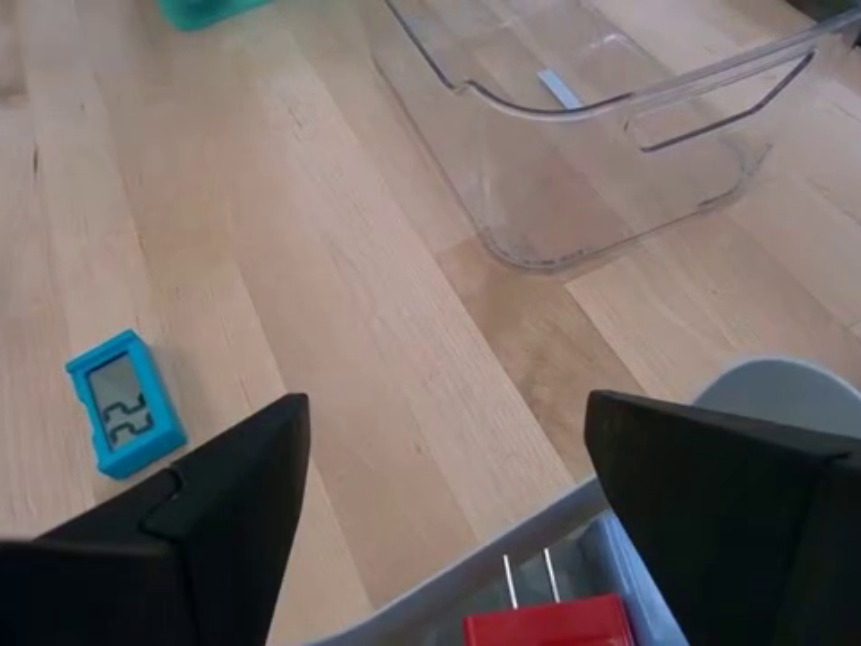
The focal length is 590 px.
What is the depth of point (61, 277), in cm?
32.5
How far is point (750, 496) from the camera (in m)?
0.065
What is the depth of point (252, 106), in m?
0.382
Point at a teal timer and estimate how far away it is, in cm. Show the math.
Location: (139, 431)
Edges: (90, 419), (164, 388)
Size in the image = √((164 − 90)² + (419 − 388)²) = 80 px
Real size ≈ 3.5 cm
Depth = focal length × real size / size in the image = 590 × 3.5 / 80 = 25.8 cm
